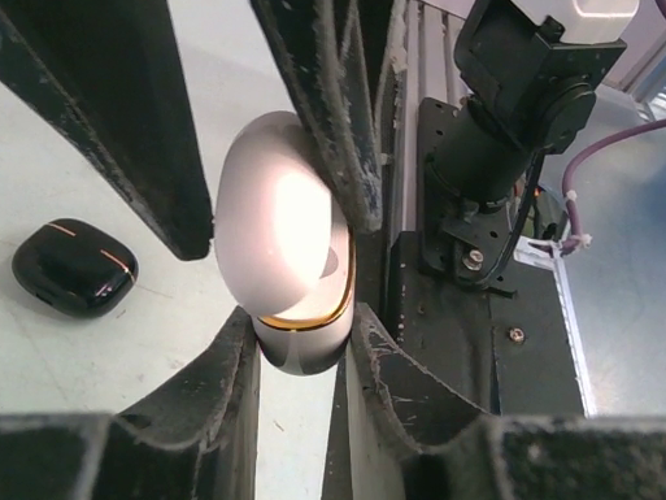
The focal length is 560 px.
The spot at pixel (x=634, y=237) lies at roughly 18.7 in from the camera.
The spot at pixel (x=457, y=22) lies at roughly 25.0 in from the camera.
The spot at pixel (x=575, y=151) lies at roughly 21.2 in from the camera.
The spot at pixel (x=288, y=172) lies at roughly 4.3 in from the camera.
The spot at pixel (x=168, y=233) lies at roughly 5.1 in from the camera.
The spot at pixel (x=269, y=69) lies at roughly 17.9 in from the camera.
